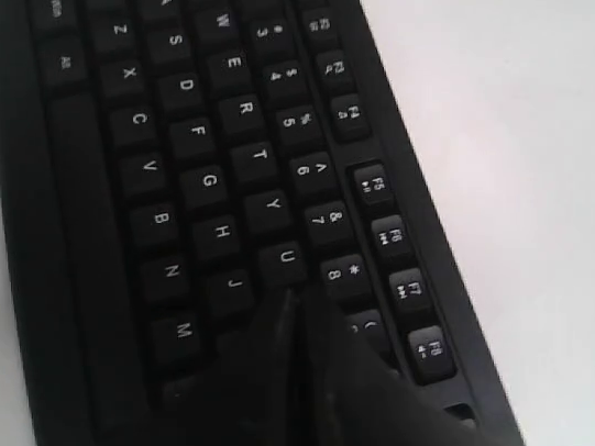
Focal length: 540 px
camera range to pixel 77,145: 18.6 centimeters
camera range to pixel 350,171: 18.9 centimeters
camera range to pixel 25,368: 17.4 centimeters
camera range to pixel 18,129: 18.9 centimeters
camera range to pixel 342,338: 9.2 centimeters
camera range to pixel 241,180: 18.4 centimeters
